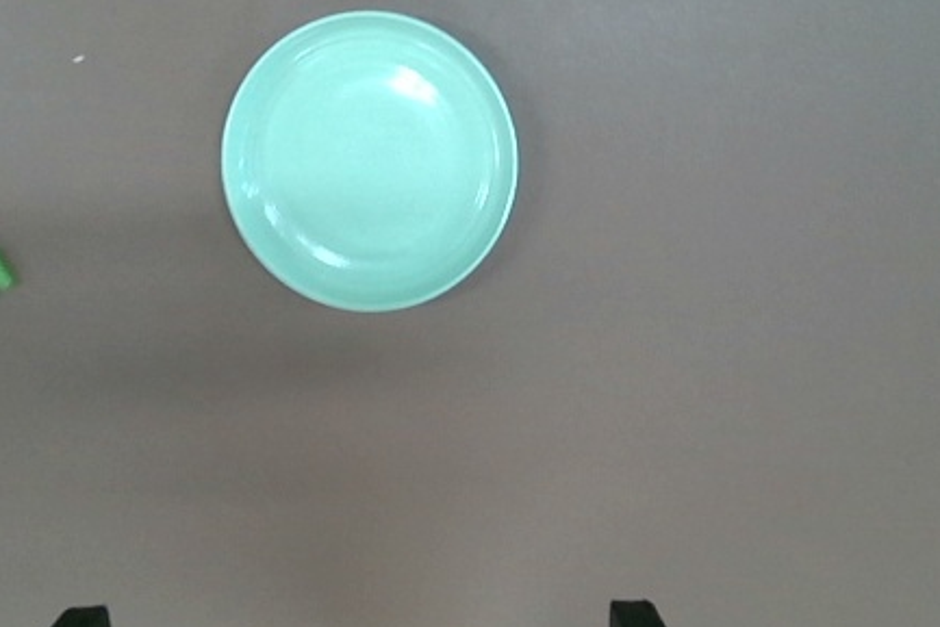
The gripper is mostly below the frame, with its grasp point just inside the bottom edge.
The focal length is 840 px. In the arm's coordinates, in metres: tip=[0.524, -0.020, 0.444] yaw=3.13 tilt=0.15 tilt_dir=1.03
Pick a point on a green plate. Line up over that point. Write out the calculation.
Green plate: pixel (372, 150)
Where the gripper would land: (442, 245)
Offset right in the image ≈ -0.048 m
Offset up in the image ≈ 0.064 m
Image right, in the arm's axes = (cos(yaw), sin(yaw)) = (cos(3.13), sin(3.13)) = (-1.000, 0.012)
Image up, in the arm's axes = (-sin(yaw), cos(yaw)) = (-0.012, -1.000)
Move = offset right × image right + offset up × image up = -0.048 × (-1.000, 0.012) + 0.064 × (-0.012, -1.000) = (0.047, -0.065) m
New position = tip + move = (0.524, -0.020) + (0.047, -0.065) = (0.571, -0.085) m
Distance to move = √(0.047² + (-0.065)²) = 0.080 m
Already lined up (within 0.02 m)? 0.080 ≥ 0.02, so no
